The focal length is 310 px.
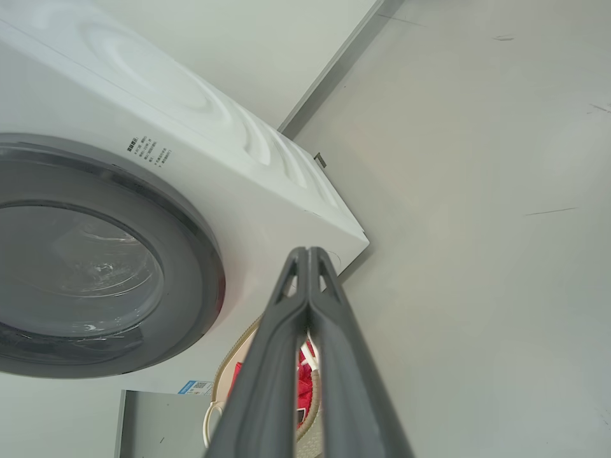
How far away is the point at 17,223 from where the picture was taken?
15.73 inches

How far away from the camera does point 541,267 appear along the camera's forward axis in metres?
0.421

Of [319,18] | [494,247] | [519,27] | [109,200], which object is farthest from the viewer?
[319,18]

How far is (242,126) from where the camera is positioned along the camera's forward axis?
0.624 m

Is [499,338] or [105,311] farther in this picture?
[105,311]

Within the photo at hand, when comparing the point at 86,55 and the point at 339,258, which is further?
the point at 339,258

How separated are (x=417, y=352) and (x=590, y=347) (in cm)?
21.6

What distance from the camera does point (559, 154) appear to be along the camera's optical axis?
477mm

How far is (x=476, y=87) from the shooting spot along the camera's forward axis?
677 mm

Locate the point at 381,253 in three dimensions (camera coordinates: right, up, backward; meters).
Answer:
(0.156, -0.049, -0.650)

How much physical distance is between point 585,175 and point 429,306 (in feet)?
0.930

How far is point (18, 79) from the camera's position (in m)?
0.316

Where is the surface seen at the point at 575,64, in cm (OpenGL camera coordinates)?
(44.9, 27.4, -52.8)

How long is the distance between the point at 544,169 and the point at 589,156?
0.182 ft

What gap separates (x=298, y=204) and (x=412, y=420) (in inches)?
14.50

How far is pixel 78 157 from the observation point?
343 millimetres

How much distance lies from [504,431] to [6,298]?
75.2 cm

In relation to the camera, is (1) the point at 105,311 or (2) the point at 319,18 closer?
(1) the point at 105,311

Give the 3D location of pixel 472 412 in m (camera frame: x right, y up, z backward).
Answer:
(0.218, -0.240, -0.391)

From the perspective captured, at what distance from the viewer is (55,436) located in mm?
918

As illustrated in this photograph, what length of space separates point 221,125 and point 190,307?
0.313m

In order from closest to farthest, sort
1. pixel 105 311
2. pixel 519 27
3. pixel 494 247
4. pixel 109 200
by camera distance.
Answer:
1. pixel 109 200
2. pixel 494 247
3. pixel 105 311
4. pixel 519 27

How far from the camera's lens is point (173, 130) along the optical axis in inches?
15.32
